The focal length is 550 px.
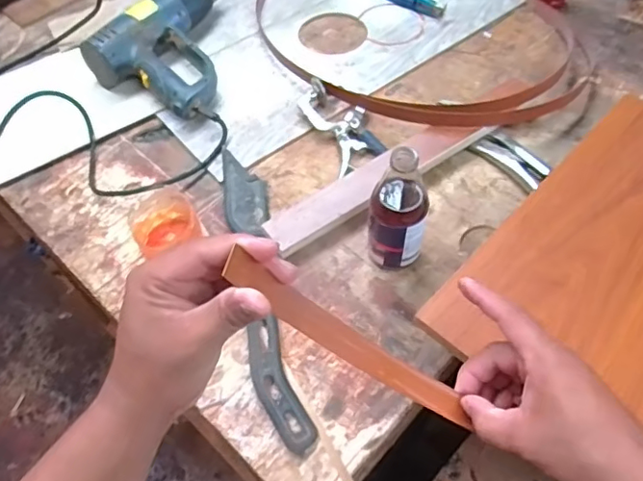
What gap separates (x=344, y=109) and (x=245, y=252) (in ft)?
1.72

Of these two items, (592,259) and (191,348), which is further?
(592,259)

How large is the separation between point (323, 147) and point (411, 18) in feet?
1.01

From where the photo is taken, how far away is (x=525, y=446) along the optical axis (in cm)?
34.3

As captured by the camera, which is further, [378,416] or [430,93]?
[430,93]

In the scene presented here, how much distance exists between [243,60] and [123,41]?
175 mm

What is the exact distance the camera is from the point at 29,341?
1.53 m

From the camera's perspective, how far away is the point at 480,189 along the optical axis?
0.71m

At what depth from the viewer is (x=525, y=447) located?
342 millimetres

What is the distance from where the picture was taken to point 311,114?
77.4 cm

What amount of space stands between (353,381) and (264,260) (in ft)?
0.99

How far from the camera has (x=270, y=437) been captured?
1.798 ft

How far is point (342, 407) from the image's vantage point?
1.838 ft

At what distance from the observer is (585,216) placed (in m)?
0.58

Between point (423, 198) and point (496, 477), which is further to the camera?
point (496, 477)

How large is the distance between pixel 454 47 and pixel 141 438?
757 mm

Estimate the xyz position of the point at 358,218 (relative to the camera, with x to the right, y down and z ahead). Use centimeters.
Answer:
(4.6, -2.7, 68.4)

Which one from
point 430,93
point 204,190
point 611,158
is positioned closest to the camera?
point 611,158

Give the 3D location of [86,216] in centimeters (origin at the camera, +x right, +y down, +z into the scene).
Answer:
(-30.3, -3.0, 71.2)

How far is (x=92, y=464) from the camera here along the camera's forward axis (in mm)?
311

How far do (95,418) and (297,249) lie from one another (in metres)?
0.37

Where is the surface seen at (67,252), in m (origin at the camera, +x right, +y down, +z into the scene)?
(-0.315, 0.015, 0.687)

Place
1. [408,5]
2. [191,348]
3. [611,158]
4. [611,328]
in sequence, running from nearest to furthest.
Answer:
[191,348] → [611,328] → [611,158] → [408,5]
